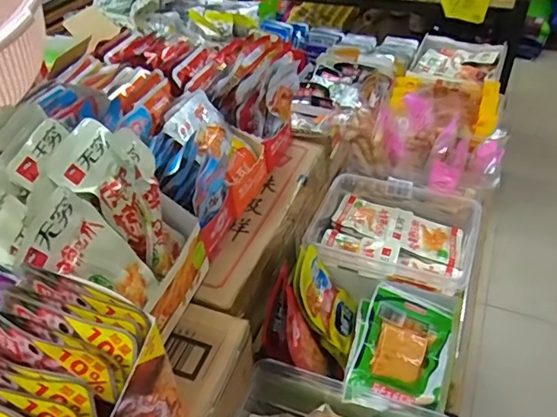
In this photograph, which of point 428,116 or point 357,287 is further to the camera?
point 428,116

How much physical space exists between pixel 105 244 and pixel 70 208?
0.040 meters

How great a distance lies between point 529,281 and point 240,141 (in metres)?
1.442

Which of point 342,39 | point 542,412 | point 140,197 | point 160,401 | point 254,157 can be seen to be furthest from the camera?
point 542,412

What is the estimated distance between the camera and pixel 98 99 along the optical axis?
51.8 cm

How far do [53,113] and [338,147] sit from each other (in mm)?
404

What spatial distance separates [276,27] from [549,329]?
4.073ft

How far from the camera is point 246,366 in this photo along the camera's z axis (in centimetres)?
48.0

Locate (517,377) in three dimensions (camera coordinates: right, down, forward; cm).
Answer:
(78.2, 55.3, 162.6)

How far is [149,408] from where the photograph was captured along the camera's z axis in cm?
29.9

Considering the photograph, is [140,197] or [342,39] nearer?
[140,197]

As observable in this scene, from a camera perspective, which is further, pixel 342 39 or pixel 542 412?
pixel 542 412

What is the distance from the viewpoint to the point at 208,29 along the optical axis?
3.518 ft

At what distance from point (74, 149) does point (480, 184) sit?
48.9 centimetres

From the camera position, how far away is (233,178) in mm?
554

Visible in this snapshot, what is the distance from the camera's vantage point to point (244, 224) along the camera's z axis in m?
0.552

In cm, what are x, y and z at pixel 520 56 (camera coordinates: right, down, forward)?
(124.0, -77.7, 254.6)

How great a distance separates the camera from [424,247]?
0.655 metres

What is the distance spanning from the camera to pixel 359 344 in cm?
53.4

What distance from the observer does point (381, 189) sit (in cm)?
70.6

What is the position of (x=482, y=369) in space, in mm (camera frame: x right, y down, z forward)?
(676, 532, 1646)

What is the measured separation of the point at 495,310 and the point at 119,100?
146.8 cm

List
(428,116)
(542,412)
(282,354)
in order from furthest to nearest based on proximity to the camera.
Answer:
(542,412)
(428,116)
(282,354)
